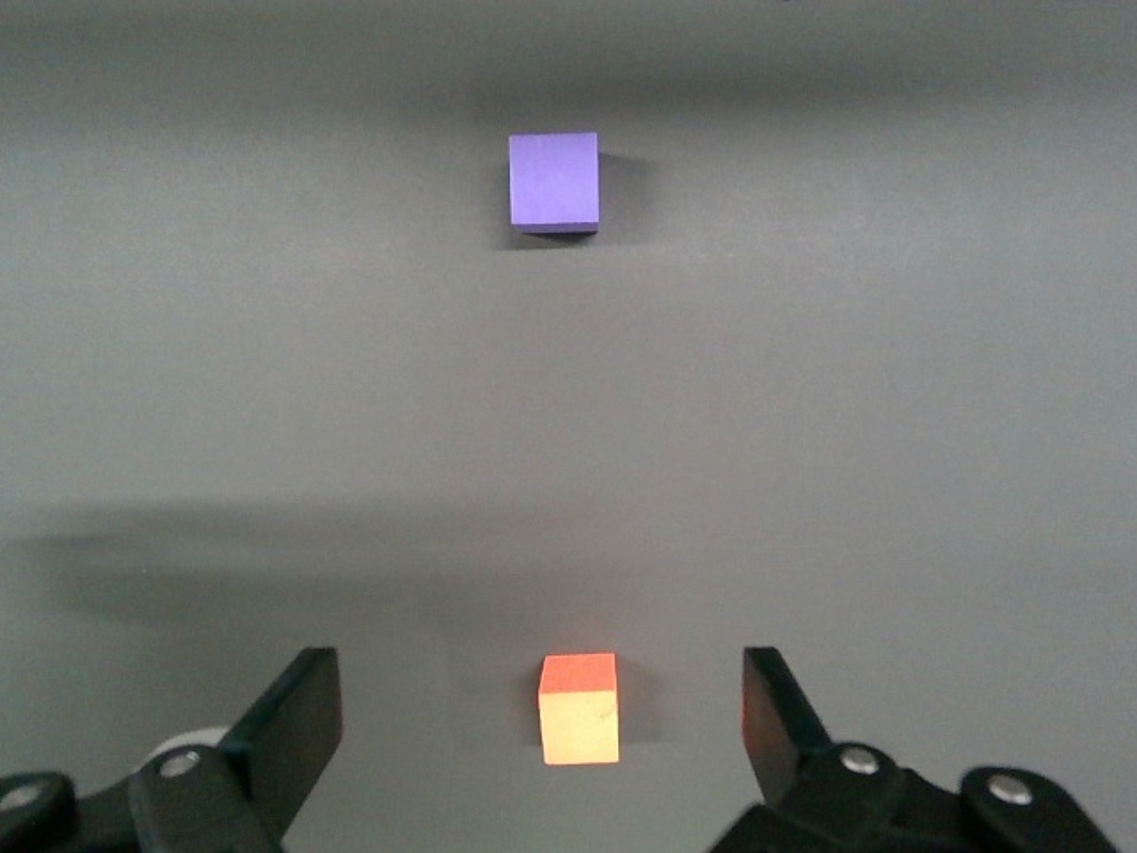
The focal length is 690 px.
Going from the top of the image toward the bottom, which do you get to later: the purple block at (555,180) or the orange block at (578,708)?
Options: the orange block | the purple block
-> the orange block
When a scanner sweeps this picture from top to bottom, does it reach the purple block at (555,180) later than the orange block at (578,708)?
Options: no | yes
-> no
